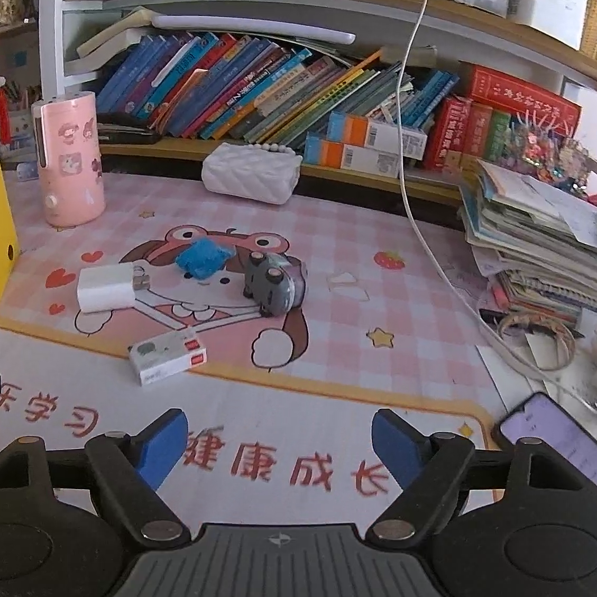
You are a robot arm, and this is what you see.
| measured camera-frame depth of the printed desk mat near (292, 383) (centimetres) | 29.0 |
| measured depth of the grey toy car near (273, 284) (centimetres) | 32.2 |
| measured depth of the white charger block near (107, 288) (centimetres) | 31.7 |
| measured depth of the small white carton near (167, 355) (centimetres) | 27.8 |
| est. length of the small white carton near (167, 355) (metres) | 0.053 |
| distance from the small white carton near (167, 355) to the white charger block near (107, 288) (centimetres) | 9.3 |
